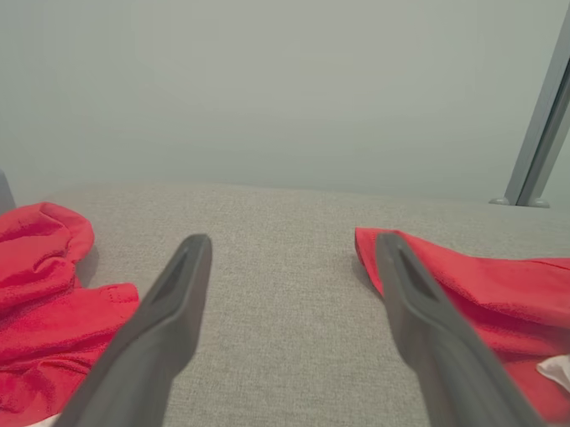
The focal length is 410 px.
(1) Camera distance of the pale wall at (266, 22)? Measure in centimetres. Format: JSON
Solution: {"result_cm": 63}
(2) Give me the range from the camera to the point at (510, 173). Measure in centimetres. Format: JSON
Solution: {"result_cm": 73}
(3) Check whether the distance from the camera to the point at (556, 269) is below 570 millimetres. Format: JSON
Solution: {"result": true}
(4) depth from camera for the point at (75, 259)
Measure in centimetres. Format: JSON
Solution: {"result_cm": 29}
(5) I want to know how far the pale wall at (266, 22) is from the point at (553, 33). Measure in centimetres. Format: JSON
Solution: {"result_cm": 44}
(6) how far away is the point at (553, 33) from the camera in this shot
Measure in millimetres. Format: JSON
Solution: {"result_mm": 609}
